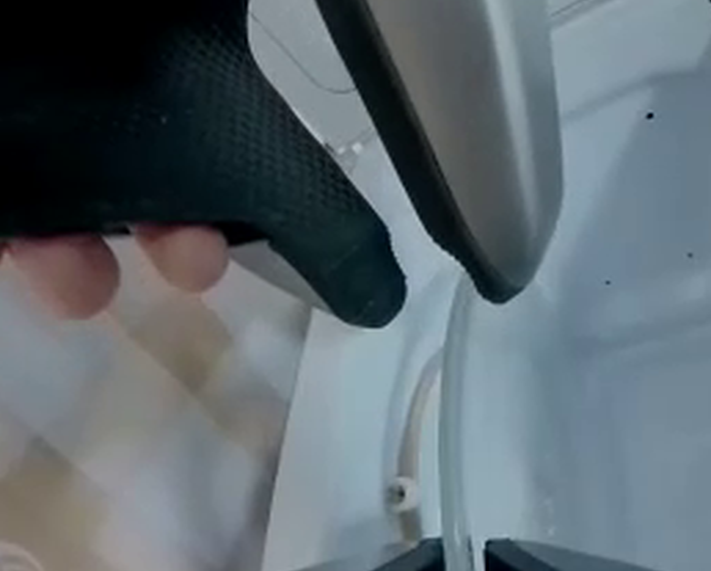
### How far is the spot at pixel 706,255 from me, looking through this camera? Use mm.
214 mm or so.

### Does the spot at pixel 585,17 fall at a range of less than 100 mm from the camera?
nope

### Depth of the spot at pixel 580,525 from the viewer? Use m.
The camera is 0.226 m from the spot at pixel 580,525.

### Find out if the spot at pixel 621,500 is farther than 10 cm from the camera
yep

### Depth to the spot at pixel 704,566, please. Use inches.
Approximately 6.5 in.

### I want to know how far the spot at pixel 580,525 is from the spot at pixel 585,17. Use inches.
Estimated: 11.6 in.

